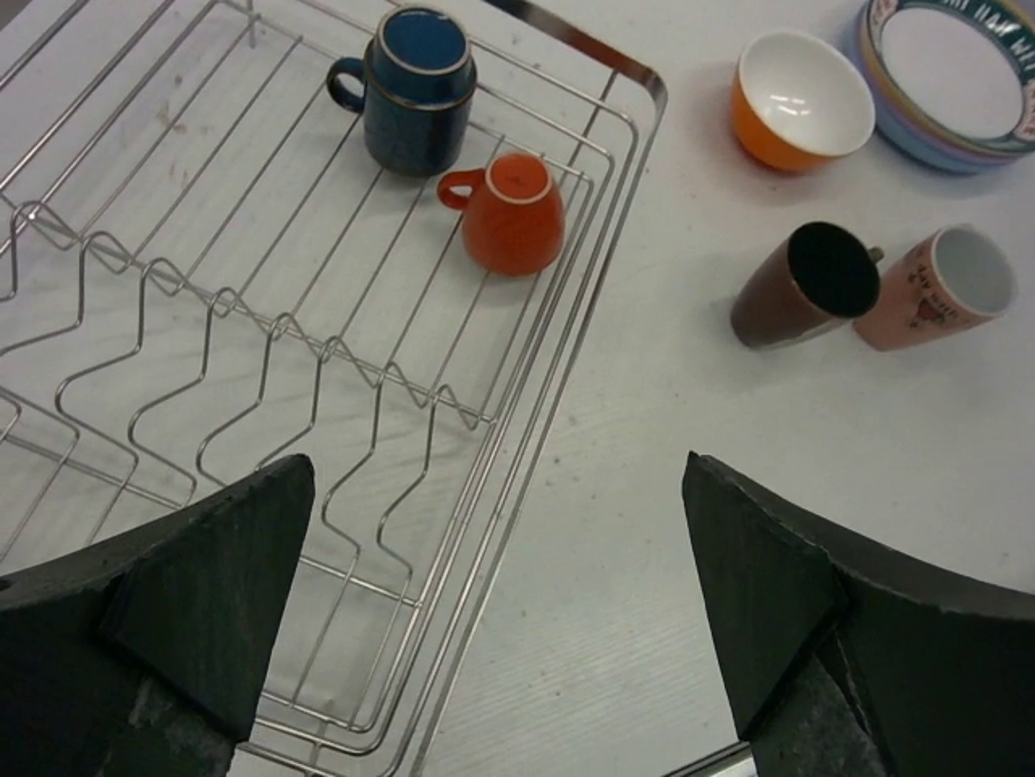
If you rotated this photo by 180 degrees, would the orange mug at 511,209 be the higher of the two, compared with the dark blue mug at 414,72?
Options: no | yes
yes
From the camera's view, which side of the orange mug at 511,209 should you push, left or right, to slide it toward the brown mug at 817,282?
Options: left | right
left
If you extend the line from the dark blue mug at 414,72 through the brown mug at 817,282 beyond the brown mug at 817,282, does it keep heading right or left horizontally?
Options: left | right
right
